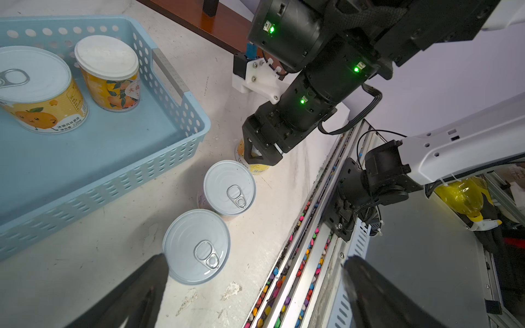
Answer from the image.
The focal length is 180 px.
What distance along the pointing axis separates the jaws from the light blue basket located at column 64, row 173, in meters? 0.139 meters
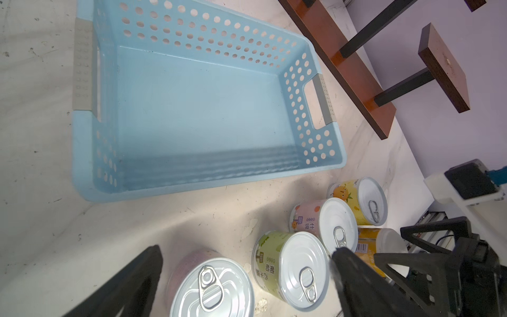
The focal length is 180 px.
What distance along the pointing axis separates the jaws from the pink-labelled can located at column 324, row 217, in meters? 0.117 meters
